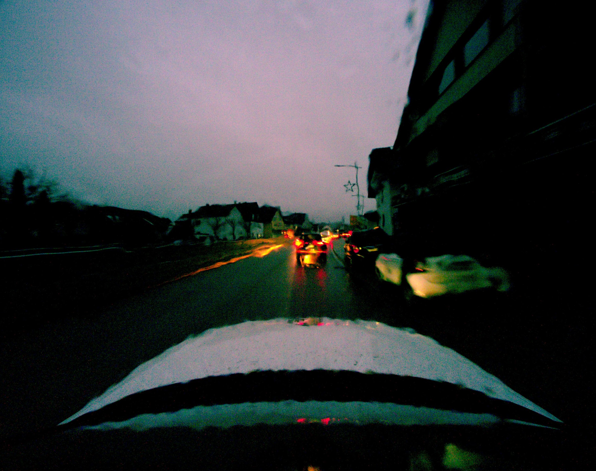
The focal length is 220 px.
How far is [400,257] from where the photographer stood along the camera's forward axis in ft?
15.4

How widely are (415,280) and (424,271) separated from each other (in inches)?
9.1

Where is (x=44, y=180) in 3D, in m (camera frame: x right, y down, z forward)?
(-26.12, -5.40, 22.56)

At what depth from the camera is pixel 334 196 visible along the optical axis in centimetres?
3560

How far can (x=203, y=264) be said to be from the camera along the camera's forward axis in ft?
36.9

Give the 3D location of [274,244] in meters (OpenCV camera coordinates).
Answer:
(-3.48, 1.31, 27.74)

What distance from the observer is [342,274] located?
860cm

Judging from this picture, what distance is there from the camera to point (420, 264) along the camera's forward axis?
4.19 metres

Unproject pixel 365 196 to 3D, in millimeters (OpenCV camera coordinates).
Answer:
(9854, -5726, 34510)

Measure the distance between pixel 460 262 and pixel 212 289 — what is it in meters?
6.11

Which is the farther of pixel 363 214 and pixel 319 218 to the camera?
pixel 363 214

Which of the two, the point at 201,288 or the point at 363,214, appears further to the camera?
the point at 363,214

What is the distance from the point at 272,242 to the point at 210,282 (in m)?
21.1

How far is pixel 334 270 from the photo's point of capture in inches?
374

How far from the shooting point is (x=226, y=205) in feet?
193

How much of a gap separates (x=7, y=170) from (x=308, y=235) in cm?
2817

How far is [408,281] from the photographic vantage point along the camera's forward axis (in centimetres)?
427

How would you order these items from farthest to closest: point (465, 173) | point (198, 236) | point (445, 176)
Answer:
point (198, 236), point (445, 176), point (465, 173)

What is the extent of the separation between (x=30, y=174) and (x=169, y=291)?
28740 millimetres

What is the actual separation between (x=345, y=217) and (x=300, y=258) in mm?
24326

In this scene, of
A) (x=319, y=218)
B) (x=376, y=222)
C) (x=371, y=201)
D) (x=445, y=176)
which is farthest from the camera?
(x=371, y=201)

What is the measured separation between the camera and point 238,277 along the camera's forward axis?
8285mm

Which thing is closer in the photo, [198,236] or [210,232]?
[198,236]
